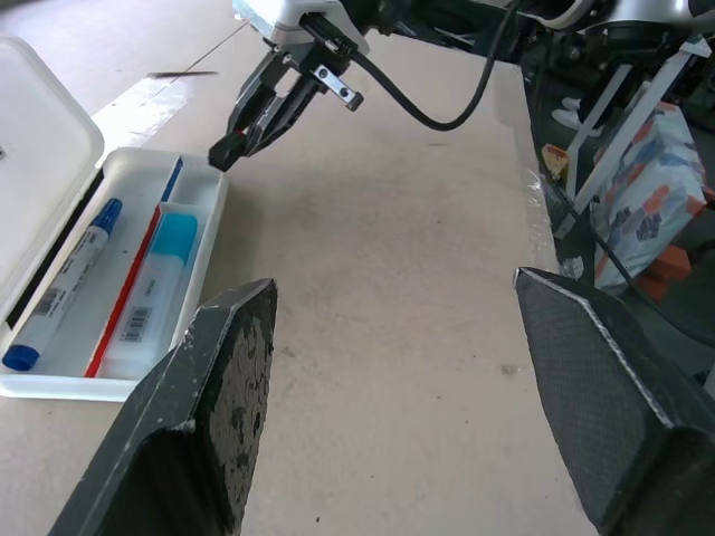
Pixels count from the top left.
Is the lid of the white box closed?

No, it is open.

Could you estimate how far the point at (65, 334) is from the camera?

around 224 millimeters

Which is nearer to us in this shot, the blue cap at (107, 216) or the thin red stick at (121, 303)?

the thin red stick

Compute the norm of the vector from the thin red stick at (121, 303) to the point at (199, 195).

around 101 millimeters

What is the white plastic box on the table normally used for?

Storing pens and other stationery

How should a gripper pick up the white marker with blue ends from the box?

Grip it gently across the middle of its barrel and lift it straight up.

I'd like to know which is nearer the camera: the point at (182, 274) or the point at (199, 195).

the point at (182, 274)

